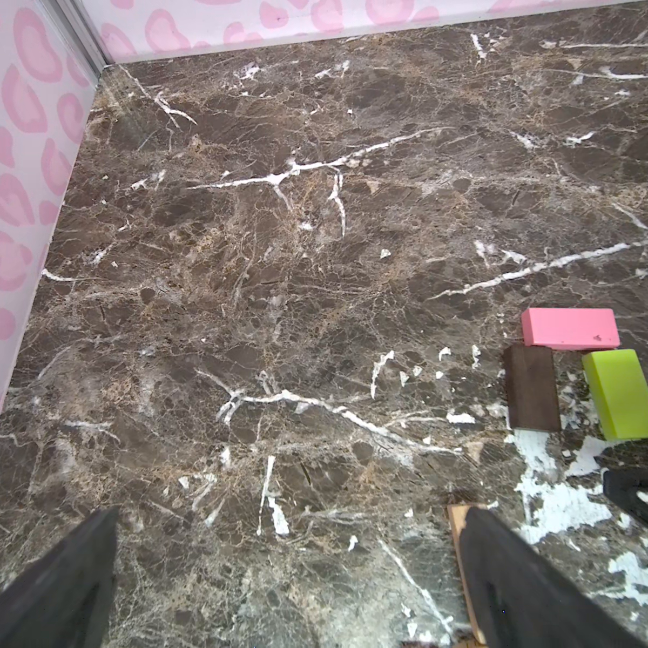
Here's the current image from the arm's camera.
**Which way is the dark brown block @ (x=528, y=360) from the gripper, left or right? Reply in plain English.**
Right.

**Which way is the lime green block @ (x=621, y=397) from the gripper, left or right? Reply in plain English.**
Right.

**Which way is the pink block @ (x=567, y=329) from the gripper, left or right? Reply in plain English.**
Right.

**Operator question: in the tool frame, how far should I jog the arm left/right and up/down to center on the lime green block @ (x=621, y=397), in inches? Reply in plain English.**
Move the gripper 9.6 inches right and 3.0 inches down.

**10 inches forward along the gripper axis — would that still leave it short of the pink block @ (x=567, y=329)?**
No.

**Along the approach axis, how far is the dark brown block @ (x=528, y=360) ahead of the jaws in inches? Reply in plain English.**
Roughly 6.9 inches ahead of the tips.

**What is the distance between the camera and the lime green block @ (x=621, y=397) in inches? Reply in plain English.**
Its depth is about 10.4 inches.

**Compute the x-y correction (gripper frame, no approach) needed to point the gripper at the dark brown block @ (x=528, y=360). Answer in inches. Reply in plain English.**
The alignment correction needed for the dark brown block @ (x=528, y=360) in the gripper's own frame is 7.3 inches right and 2.5 inches down.

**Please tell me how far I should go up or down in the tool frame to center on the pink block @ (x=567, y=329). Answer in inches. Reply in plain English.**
The up/down move of the end effector in its own frame that lines it up with the pink block @ (x=567, y=329) is 1.8 inches down.

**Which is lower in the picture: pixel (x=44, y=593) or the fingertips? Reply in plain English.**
Pixel (x=44, y=593) is lower in the picture.

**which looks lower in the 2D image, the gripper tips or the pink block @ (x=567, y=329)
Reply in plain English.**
In the 2D image, the gripper tips appear lower than the pink block @ (x=567, y=329).

